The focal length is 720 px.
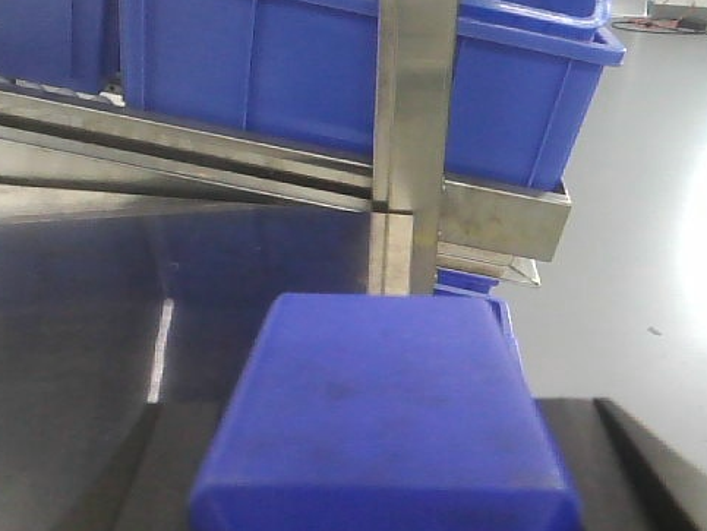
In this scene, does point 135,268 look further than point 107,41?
No

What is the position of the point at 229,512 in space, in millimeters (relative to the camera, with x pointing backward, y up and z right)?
(-72, -24, -12)

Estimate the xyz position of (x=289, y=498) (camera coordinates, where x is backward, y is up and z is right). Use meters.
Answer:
(-0.073, -0.023, -0.006)

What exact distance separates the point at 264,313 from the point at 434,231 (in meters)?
0.205

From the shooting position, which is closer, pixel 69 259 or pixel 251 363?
pixel 251 363

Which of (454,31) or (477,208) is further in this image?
(477,208)

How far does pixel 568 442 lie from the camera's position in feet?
0.321

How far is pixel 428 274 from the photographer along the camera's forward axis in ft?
2.227

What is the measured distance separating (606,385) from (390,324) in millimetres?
1551

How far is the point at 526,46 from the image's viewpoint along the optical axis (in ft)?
2.050

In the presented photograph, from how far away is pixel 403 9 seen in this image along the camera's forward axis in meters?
0.564

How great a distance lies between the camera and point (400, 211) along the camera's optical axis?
65.3 cm

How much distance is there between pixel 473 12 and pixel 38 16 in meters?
0.428

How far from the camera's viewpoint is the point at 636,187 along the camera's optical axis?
2.457 meters

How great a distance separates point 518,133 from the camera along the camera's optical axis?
67.9 centimetres

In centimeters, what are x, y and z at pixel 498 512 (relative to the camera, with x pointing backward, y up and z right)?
(-7.1, -2.4, 1.4)

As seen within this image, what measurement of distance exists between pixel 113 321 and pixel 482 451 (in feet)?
1.512

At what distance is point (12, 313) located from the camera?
1.665 ft

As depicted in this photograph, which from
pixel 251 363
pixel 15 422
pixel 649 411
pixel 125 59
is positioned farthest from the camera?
pixel 649 411

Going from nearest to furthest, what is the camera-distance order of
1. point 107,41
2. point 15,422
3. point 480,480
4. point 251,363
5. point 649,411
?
point 480,480 → point 251,363 → point 15,422 → point 107,41 → point 649,411

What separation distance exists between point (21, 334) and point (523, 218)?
444 millimetres

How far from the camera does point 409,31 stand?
0.571 m

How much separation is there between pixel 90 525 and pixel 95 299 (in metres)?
0.468
